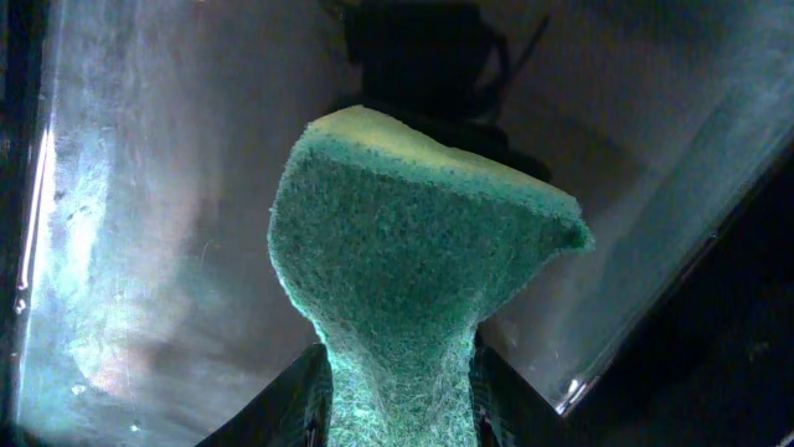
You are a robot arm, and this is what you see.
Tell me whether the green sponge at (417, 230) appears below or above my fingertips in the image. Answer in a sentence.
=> The green sponge at (417, 230) appears above the fingertips in the image.
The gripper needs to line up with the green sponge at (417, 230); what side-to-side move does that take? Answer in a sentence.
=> The left/right gap between the gripper fingers and the green sponge at (417, 230) measures 0.4 centimeters right.
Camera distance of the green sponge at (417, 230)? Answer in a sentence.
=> The camera sees the green sponge at (417, 230) at a depth of 7.8 centimeters.
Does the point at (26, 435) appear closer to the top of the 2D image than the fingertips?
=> No.
